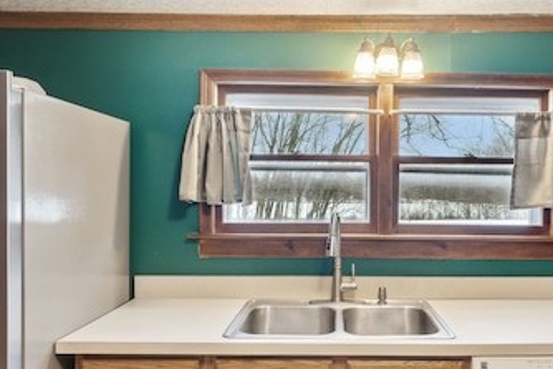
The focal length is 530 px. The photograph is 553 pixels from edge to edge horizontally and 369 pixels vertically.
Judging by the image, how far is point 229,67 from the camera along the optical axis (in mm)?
2553

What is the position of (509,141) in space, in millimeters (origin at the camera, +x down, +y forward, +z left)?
(-210, 2455, -1139)

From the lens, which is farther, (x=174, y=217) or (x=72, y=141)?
(x=174, y=217)

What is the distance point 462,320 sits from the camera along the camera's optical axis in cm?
202

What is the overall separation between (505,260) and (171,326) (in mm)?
1511

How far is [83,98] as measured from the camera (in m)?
2.66

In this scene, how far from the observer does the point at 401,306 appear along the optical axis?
2.29m

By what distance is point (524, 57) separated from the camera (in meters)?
2.37

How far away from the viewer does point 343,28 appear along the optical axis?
8.12 ft

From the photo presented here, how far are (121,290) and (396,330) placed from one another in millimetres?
1232

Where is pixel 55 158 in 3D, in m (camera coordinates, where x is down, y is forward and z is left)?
(-0.09, 1.87, 0.71)

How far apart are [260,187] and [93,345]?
105 centimetres

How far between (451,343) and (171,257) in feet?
4.56

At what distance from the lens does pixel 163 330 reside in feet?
6.51

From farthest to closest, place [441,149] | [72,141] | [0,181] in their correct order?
1. [441,149]
2. [72,141]
3. [0,181]

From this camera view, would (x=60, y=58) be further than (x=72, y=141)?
Yes

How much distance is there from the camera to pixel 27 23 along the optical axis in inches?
105

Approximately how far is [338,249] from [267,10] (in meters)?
1.13

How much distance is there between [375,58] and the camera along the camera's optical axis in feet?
7.74

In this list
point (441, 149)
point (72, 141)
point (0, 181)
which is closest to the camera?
point (0, 181)

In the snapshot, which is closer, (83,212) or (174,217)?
(83,212)

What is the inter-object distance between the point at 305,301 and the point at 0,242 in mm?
1264

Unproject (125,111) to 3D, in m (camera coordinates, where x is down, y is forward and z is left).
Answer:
(-0.34, 2.63, 0.70)
